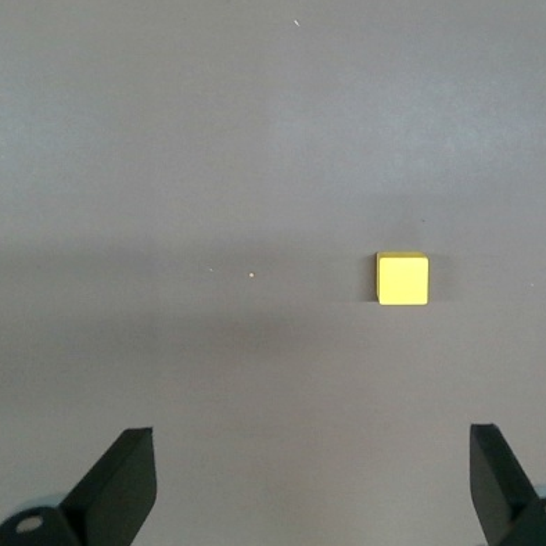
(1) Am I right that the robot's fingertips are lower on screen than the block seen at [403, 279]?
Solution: Yes
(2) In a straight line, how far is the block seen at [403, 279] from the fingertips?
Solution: Approx. 15.5 inches
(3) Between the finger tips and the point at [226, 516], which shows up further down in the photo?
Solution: The point at [226, 516]
